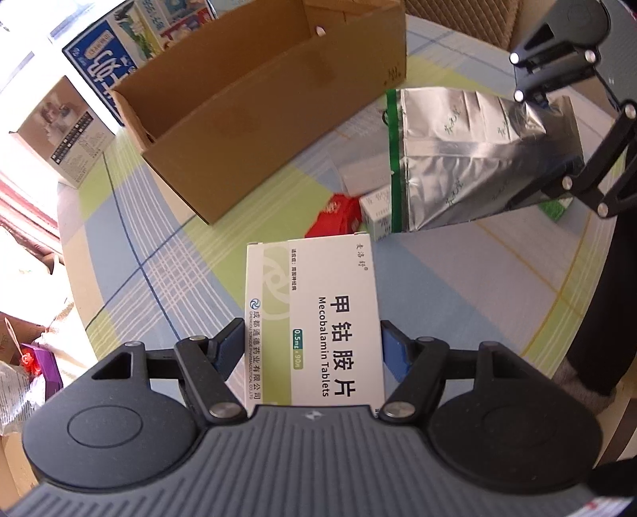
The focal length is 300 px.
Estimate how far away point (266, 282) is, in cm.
15.3
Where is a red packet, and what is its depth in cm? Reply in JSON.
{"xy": [339, 215], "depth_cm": 26.0}
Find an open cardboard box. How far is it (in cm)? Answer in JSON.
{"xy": [259, 99], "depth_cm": 22.9}
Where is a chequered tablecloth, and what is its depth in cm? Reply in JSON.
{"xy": [159, 259], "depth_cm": 30.1}
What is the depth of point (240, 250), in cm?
28.7
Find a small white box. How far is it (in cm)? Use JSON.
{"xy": [376, 216], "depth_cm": 23.8}
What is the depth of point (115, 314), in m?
0.281
